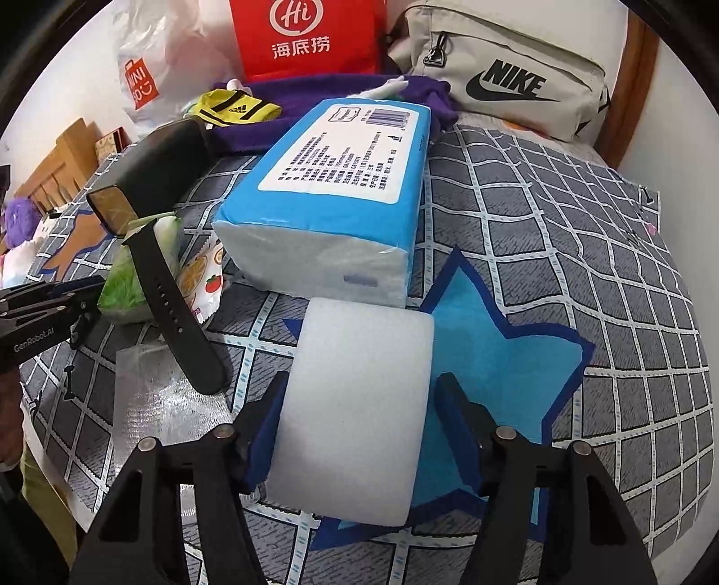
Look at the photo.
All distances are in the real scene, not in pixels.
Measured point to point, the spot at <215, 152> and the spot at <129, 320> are 200 millimeters apart.
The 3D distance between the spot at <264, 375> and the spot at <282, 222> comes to 71 millimeters.
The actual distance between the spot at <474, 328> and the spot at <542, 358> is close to 40 millimeters.
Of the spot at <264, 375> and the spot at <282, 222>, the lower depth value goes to the spot at <282, 222>.
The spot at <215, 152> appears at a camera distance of 230 millimeters.
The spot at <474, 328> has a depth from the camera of 135 millimeters.
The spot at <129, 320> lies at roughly 129 millimeters from the camera.
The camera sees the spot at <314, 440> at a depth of 88 millimeters.
